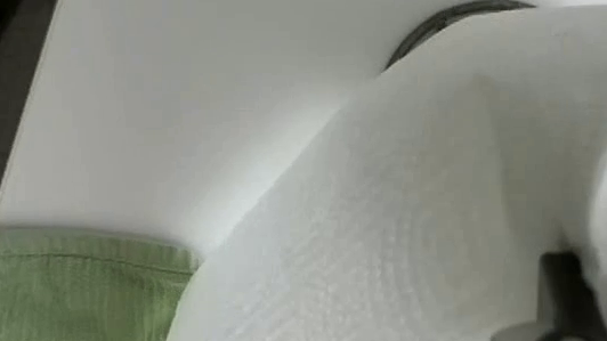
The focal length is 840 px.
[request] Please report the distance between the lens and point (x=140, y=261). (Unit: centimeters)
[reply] It's about 44.5 cm away.
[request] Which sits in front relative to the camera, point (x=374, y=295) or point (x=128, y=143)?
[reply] Point (x=374, y=295) is closer.
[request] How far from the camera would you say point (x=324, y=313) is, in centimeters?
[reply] About 22.6 cm.
